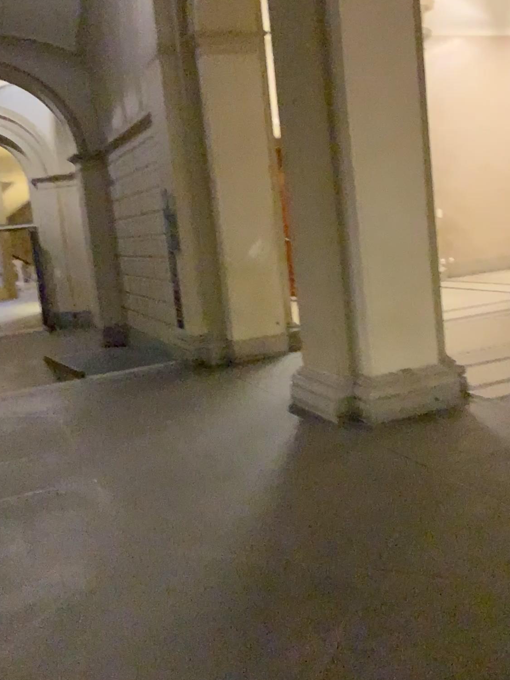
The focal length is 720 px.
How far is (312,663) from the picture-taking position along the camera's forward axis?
2.31 meters

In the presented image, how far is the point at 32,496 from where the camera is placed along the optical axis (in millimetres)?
4007

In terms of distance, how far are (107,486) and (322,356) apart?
1715 mm

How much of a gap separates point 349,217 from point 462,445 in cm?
159

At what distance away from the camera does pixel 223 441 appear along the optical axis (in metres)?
4.70

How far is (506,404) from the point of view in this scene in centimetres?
476

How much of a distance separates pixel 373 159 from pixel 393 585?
9.34 feet

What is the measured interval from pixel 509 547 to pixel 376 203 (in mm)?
2484

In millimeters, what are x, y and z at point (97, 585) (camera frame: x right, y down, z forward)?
(-632, 982, 2965)

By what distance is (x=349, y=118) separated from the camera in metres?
4.59

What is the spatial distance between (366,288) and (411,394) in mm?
757

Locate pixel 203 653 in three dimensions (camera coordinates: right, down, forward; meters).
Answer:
(-0.17, 1.02, 2.43)

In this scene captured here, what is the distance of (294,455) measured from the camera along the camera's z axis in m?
4.31

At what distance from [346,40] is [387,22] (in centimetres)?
30

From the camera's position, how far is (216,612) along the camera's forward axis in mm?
2666

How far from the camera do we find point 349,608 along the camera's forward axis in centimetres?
259

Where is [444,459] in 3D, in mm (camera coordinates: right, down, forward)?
(1030, 643, 3961)

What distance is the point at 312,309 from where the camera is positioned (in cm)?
497
